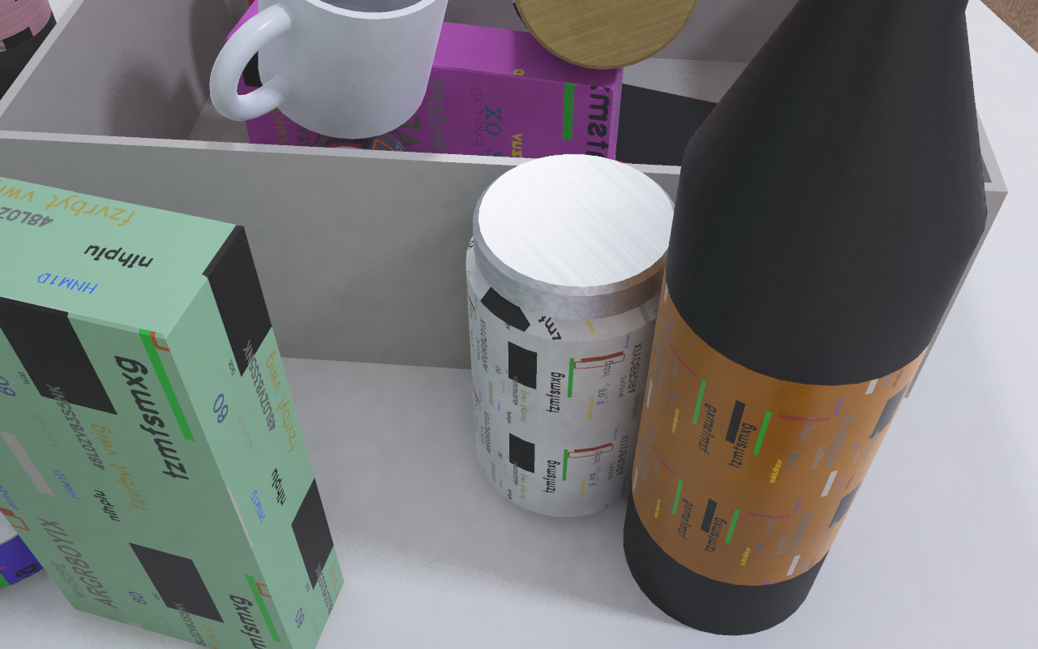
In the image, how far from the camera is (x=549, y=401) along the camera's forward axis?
1.096 feet

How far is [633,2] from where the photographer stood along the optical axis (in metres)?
0.406

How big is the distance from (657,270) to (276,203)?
0.524ft

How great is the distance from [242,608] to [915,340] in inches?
8.76

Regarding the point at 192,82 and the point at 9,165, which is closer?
the point at 9,165

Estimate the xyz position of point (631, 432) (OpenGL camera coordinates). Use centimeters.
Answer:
(4.1, -4.0, -35.9)

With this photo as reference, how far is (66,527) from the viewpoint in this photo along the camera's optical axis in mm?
311

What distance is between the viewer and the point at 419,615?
1.207 feet

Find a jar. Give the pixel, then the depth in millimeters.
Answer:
(564, 327), 309 millimeters

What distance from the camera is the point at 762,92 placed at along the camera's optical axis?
222 millimetres

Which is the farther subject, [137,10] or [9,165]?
[137,10]

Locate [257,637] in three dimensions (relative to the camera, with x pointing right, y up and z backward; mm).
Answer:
(-90, -108, -336)

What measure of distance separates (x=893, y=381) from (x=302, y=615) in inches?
8.23

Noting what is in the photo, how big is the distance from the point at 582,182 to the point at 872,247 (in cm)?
12.8

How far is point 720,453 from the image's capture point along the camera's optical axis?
0.285 m

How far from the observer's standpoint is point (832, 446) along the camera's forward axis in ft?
0.893

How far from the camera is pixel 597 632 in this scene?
1.192 ft

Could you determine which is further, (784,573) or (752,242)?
(784,573)
